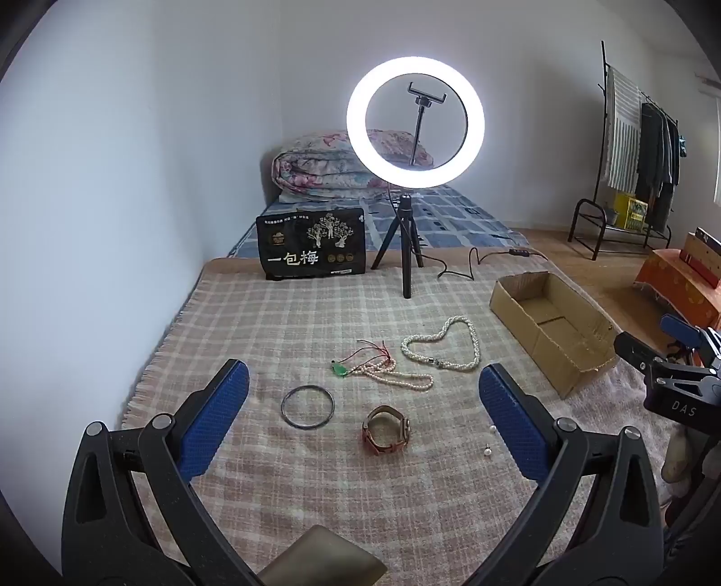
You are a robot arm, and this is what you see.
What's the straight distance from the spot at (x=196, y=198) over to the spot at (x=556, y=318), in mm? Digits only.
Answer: 866
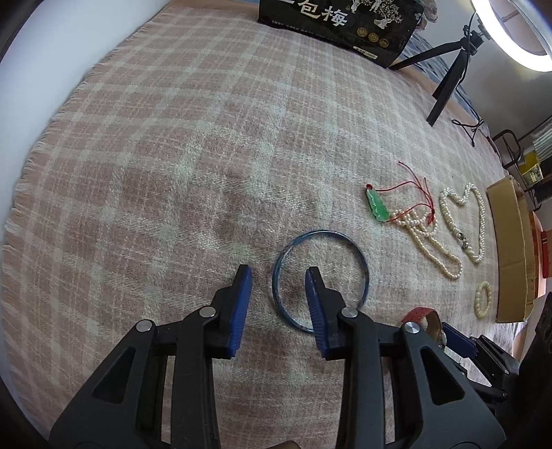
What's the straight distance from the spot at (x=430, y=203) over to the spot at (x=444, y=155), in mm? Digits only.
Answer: 114
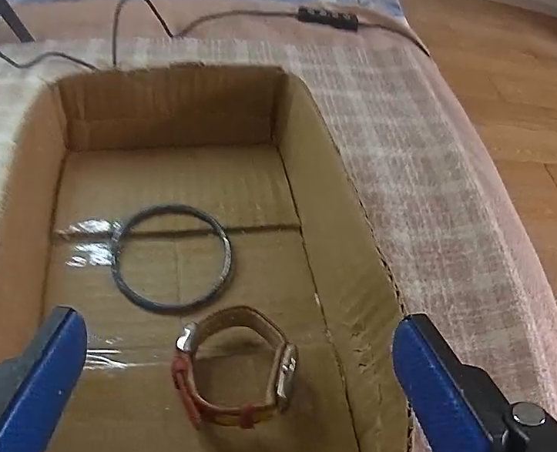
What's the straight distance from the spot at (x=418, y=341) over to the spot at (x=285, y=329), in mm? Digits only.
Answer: 153
